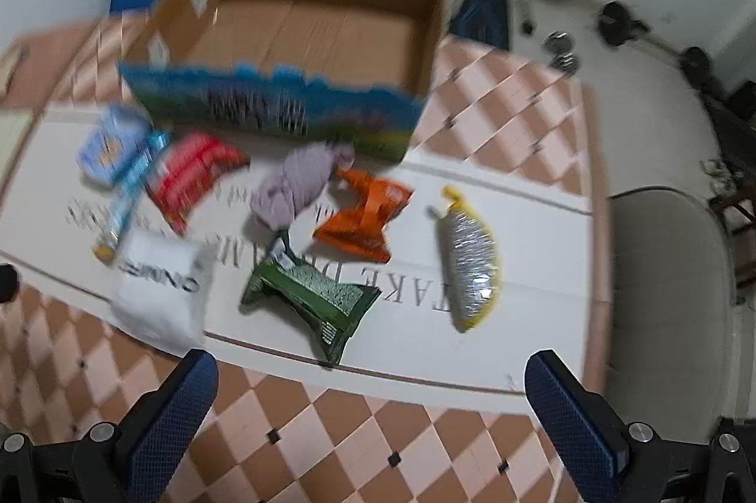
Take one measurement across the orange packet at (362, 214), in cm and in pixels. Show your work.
Actual size: about 7.6 cm
Edges: (349, 252), (375, 178)
Size in the image = sqrt((375 - 349)^2 + (252 - 178)^2) = 78 px
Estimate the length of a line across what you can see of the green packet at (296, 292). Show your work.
Actual size: about 10.7 cm
Edges: (255, 267), (356, 328)
Size in the image = sqrt((356 - 255)^2 + (328 - 267)^2) = 118 px
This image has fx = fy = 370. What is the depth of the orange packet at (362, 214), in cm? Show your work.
Depth = focal length * actual size / size in the image = 370 * 7.6 / 78 = 36.1 cm
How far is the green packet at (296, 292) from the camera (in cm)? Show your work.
Depth = focal length * actual size / size in the image = 370 * 10.7 / 118 = 33.6 cm
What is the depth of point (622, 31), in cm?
138.2
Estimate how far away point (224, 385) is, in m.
0.325
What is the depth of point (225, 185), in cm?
37.8
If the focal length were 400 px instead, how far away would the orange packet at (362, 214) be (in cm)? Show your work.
Depth = focal length * actual size / size in the image = 400 * 7.6 / 78 = 39.0 cm
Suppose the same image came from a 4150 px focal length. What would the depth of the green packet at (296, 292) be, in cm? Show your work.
Depth = focal length * actual size / size in the image = 4150 * 10.7 / 118 = 376.3 cm
